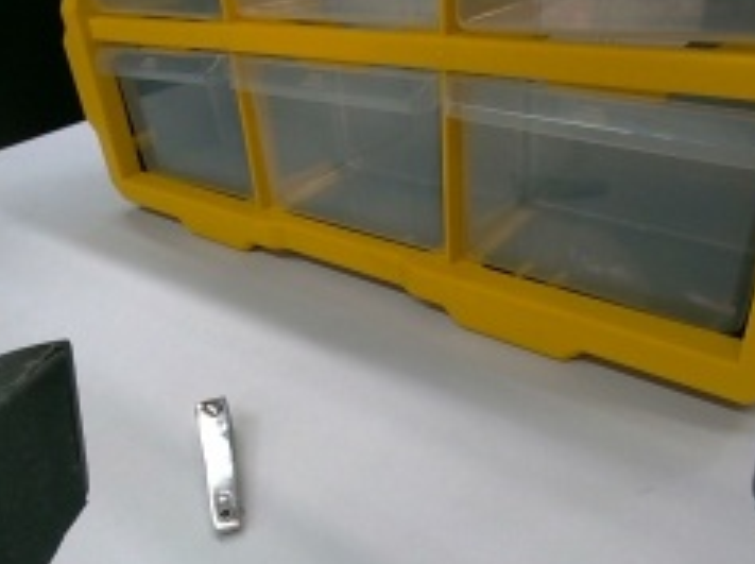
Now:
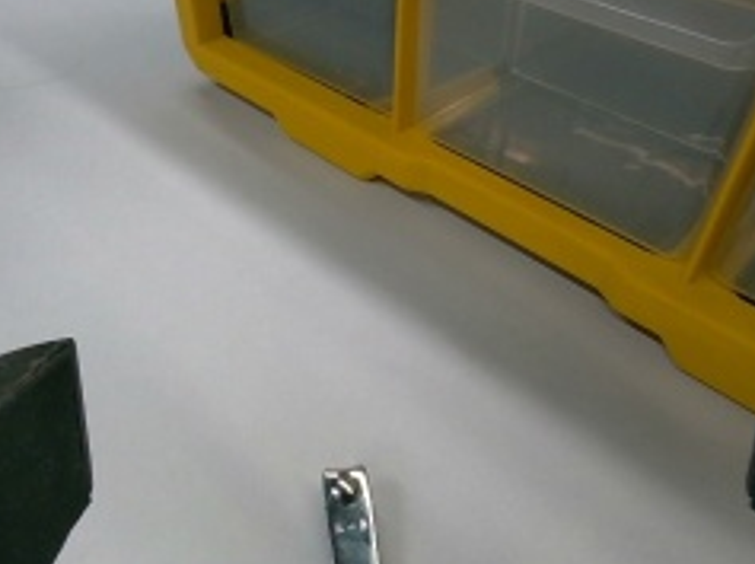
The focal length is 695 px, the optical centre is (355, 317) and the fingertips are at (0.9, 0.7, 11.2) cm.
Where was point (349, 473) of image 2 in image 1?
[215, 402]
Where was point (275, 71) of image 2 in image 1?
[179, 188]
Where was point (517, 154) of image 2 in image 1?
[342, 209]
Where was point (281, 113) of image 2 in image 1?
[184, 216]
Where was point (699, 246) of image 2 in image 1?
[447, 236]
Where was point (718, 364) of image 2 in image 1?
[486, 317]
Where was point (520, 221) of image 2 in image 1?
[345, 250]
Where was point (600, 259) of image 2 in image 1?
[396, 262]
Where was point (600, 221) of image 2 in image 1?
[396, 239]
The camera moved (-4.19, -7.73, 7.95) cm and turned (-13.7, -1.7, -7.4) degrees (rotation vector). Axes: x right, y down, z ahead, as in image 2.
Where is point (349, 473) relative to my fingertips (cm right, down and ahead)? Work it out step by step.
Same point in image 1: (215, 402)
Lens distortion: small
With the camera's turn undone = (215, 402) rotated by (13.7, 1.7, 7.4) degrees = (237, 218)
Parallax in y = 218 - 473 = -255 px
Pixels from centre = 218 - 317 = -99 px
Depth = (focal length * move down - pixels from centre * move ahead) / parallax = (695 * (-7.73) - (-99) * 7.95) / (-255) = (-5372.35 - (-787.05)) / (-255) = -4585.3 / (-255) = 18.0 cm
Right of the camera = (x - centre x) * depth / focal length = (349 - 355) * 18.0 / 695 = -0.2 cm
Down from the camera = (y - centre y) * depth / focal length = (473 - 317) * 18.0 / 695 = 4.0 cm
From the fingertips = (right, down, depth) - fingertips = (-0.2, 4.0, 18.0) - (0.9, 0.7, 11.2) = (-1.1, 3.3, 6.8) cm
Would the fingertips close on that exact spot? no
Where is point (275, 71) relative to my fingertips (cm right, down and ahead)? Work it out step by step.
Same point in image 1: (179, 188)
Lens distortion: small
With the camera's turn undone = (179, 188) rotated by (13.7, 1.7, 7.4) degrees = (218, -16)
Parallax in y = -16 - 71 = -87 px
Pixels from centre = -16 - 317 = -333 px
Depth = (focal length * move down - pixels from centre * move ahead) / parallax = (695 * (-7.73) - (-333) * 7.95) / (-87) = (-5372.35 - (-2647.35)) / (-87) = -2725 / (-87) = 31.3 cm
Right of the camera = (x - centre x) * depth / focal length = (275 - 355) * 31.3 / 695 = -3.6 cm
Down from the camera = (y - centre y) * depth / focal length = (71 - 317) * 31.3 / 695 = -11.1 cm
From the fingertips = (right, down, depth) - fingertips = (-3.6, -11.1, 31.3) - (0.9, 0.7, 11.2) = (-4.5, -11.8, 20.1) cm
Would the fingertips close on that exact spot? no
